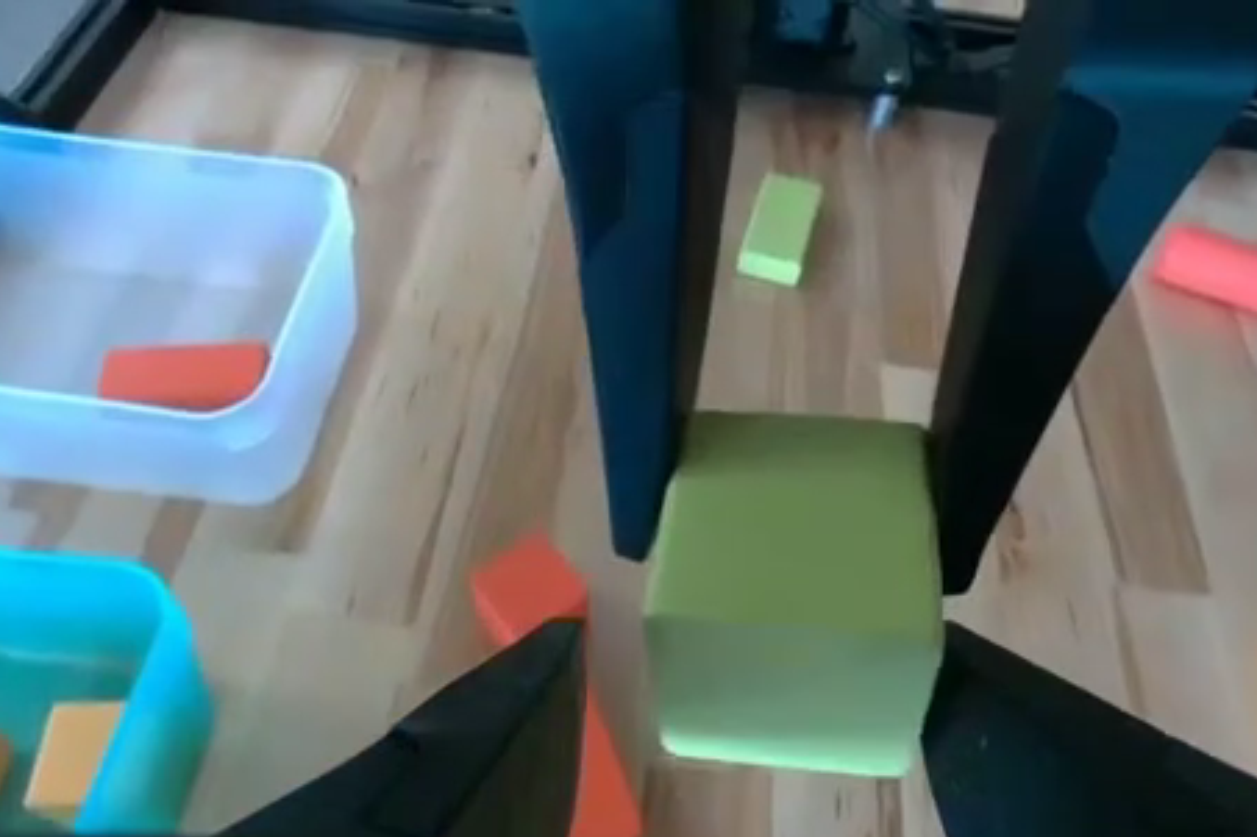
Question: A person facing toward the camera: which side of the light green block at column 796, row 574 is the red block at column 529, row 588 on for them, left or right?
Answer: right

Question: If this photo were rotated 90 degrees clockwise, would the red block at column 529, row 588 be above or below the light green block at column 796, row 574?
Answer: above

